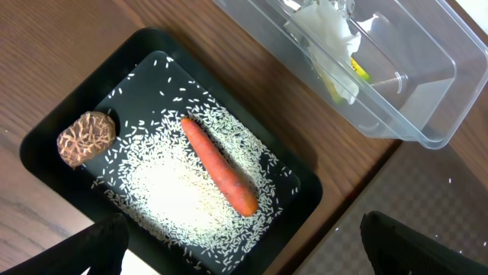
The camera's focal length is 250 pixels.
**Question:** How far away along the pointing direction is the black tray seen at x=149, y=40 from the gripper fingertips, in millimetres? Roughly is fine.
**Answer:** 218 millimetres

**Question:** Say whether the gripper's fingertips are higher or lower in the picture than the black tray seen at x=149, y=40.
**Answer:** lower

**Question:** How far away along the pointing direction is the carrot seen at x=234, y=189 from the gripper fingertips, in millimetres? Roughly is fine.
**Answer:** 153 millimetres

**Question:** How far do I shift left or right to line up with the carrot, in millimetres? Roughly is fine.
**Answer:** 11 millimetres left

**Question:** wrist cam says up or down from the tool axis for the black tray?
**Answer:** up

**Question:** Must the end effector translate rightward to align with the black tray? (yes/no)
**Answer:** no

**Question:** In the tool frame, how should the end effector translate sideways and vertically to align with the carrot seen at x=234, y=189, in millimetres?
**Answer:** 11 millimetres left / 102 millimetres down

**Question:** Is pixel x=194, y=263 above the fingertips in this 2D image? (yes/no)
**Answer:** no

